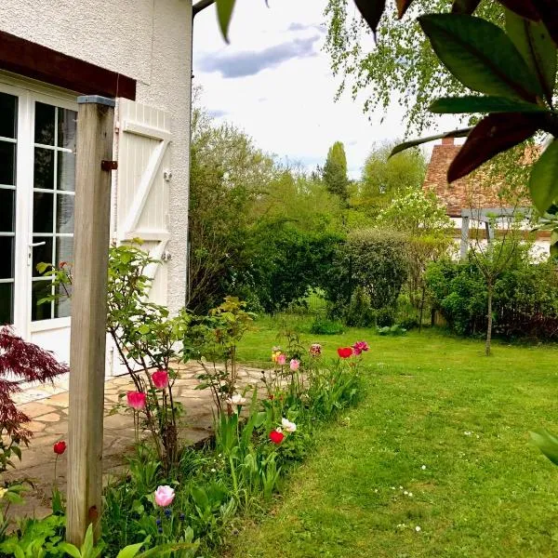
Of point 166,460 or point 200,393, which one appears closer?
point 166,460

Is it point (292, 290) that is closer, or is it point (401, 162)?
point (292, 290)

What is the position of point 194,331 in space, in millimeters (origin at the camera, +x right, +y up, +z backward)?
(-488, -305, -3576)

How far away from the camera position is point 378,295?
10266 mm

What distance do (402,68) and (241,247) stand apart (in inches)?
132

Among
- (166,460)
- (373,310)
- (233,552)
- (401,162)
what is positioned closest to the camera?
(233,552)

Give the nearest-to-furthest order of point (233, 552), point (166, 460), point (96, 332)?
point (96, 332) → point (233, 552) → point (166, 460)

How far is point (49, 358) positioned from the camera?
7.68 feet

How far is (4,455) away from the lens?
227 cm

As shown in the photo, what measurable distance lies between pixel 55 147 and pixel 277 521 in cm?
348

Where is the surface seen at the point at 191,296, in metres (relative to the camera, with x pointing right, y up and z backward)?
(-1.21, -0.24, -8.48)

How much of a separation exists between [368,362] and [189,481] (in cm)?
434

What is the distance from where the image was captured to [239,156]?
14.1 metres

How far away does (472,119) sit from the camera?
642cm

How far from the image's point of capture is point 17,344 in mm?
2273

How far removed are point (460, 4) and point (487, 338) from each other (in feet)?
26.3

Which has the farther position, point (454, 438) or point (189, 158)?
point (189, 158)

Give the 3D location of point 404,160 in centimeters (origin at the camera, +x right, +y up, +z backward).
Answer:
(570, 541, -2812)

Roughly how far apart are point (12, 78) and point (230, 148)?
9.67 meters

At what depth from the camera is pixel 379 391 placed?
5453 mm

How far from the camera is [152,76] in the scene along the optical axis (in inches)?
223

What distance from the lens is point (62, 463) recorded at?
130 inches

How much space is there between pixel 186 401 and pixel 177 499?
5.84 ft
